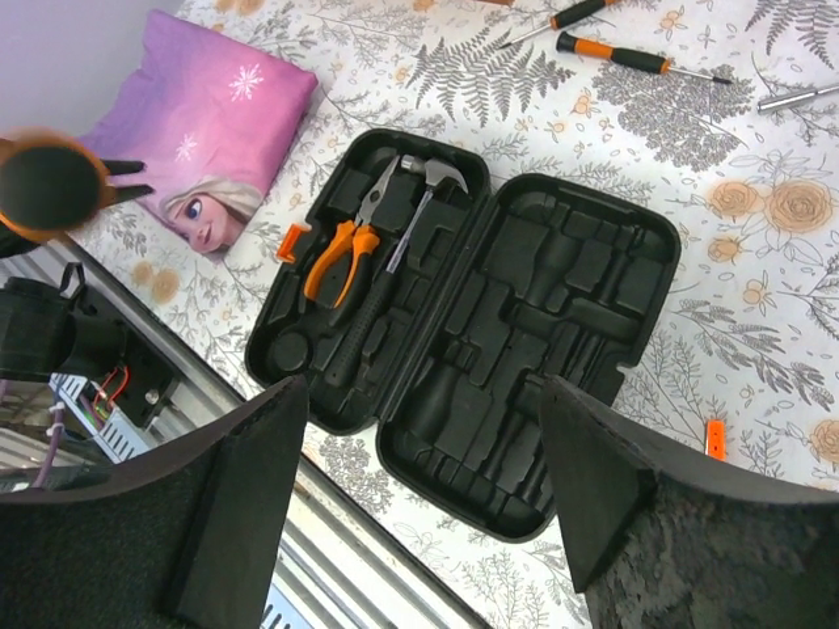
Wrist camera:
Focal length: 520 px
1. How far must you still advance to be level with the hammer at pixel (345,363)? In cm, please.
Close to 16.5 cm.
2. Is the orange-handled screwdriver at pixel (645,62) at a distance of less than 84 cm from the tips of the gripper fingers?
yep
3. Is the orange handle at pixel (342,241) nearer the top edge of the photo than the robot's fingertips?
Yep.
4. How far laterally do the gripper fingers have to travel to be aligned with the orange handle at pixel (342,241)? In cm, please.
Something like 7.2 cm left.
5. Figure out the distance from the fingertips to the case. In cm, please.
26.4 cm away.
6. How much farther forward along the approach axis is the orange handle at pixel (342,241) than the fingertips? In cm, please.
The orange handle at pixel (342,241) is 26.0 cm ahead.
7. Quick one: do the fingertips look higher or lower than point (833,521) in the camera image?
In the camera image, the fingertips appear higher than point (833,521).
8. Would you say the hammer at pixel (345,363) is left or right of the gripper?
Left for the hammer at pixel (345,363).
